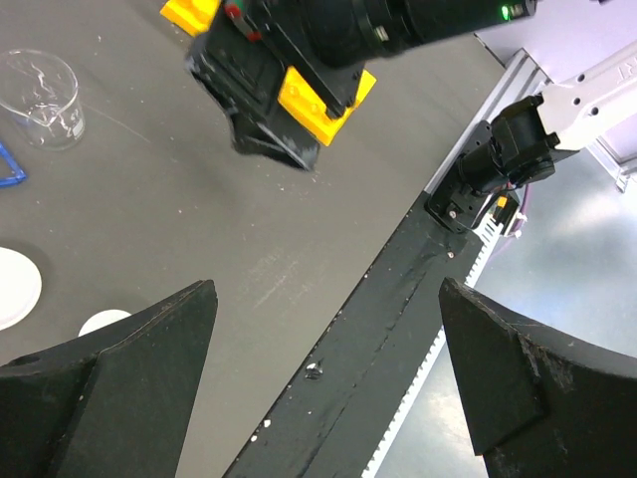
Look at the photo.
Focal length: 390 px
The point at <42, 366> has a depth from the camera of 6.7cm.
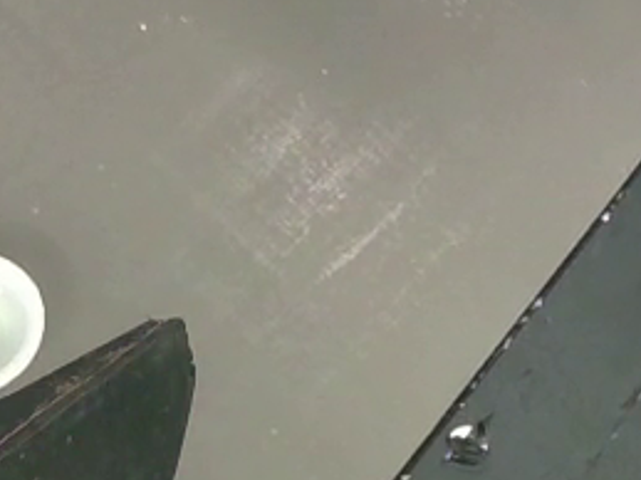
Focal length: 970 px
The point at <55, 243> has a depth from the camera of 36.4cm.
